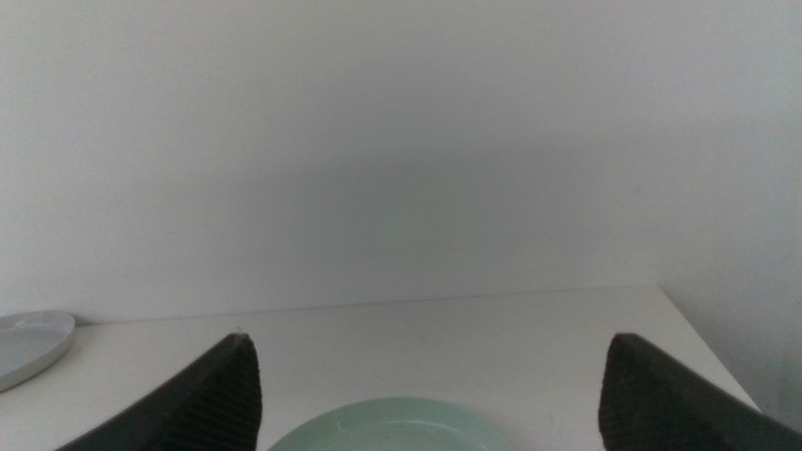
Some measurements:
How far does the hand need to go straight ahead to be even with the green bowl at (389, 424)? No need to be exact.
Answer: 0.26 m.
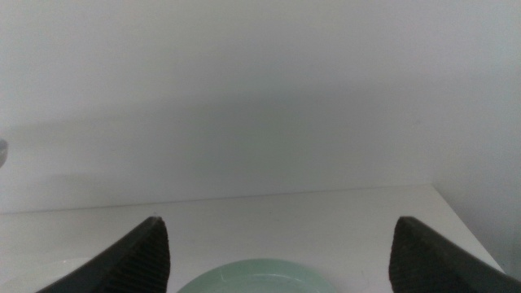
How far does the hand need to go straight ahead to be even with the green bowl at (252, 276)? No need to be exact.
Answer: 0.26 m.
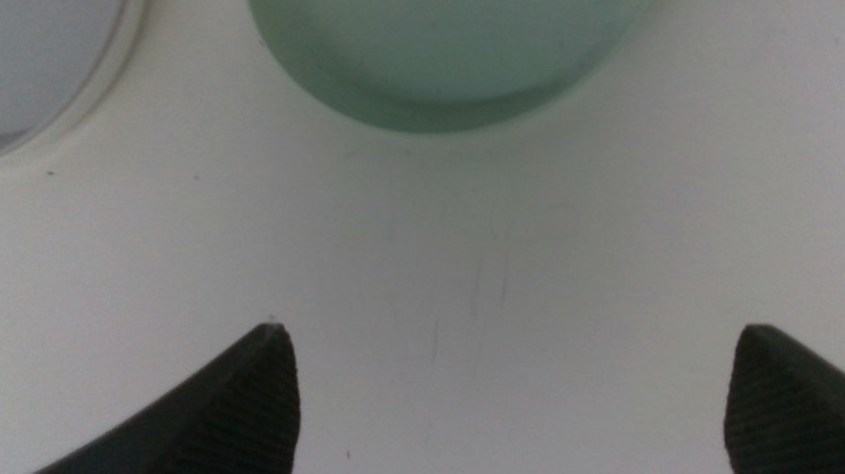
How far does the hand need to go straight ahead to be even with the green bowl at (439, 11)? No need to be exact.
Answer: 0.21 m.
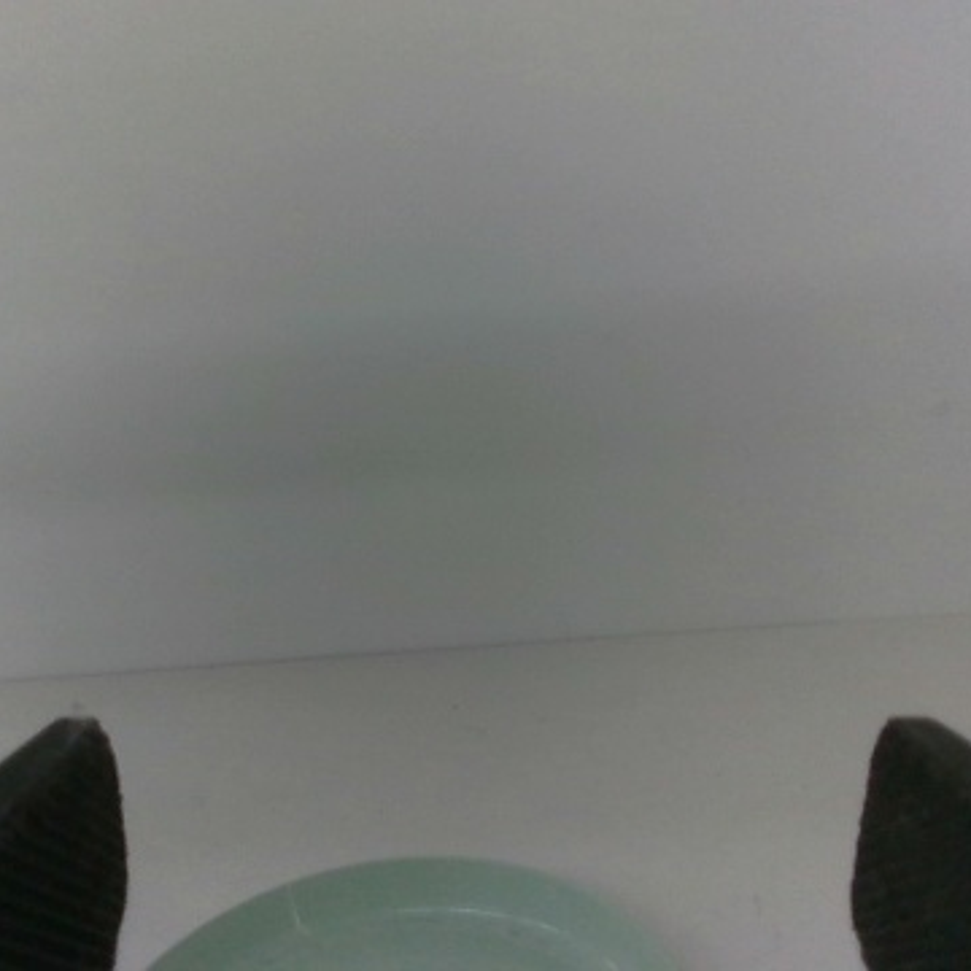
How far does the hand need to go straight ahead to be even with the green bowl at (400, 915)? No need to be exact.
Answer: 0.26 m.
